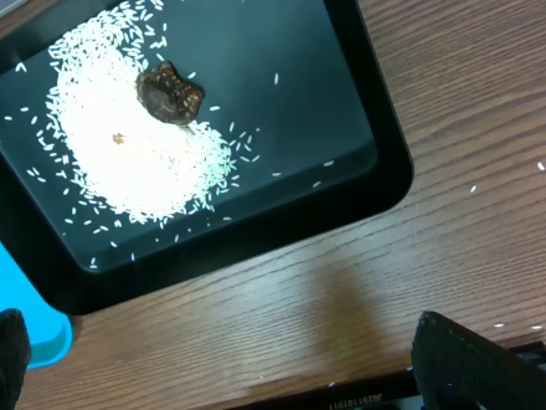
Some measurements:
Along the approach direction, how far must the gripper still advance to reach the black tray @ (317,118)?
18.6cm
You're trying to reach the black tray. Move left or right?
right
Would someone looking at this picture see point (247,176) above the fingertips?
yes
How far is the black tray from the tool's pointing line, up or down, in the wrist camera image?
up 0.1cm
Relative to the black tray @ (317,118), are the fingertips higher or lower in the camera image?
lower
